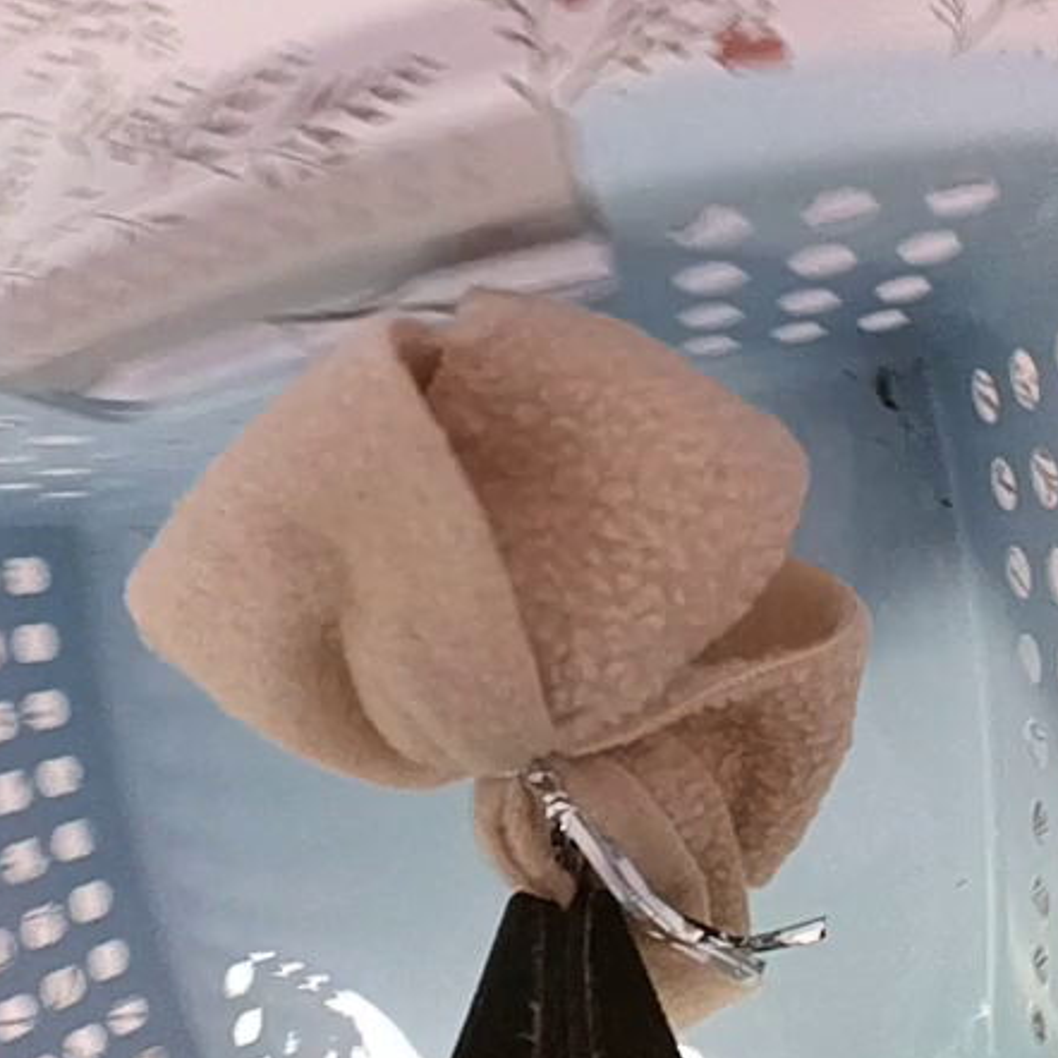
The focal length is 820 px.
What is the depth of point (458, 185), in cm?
7.7
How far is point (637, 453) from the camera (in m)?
0.076
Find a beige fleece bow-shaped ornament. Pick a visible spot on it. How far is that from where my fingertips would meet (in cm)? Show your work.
Where the fingertips would meet: at (565, 923), depth: about 9.3 cm
Beige fleece bow-shaped ornament: at (499, 534), depth: about 7.5 cm
Forward = object depth - fingertip depth = 7.5 - 9.3 = -1.8 cm
Right of the fingertips: about -0.6 cm
Down from the fingertips: about -5.0 cm
Total distance = sqrt(forward^2 + right^2 + down^2) = sqrt((-1.8)^2 + (-0.6)^2 + (-5.0)^2) = 5.3 cm
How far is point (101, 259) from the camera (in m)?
0.084
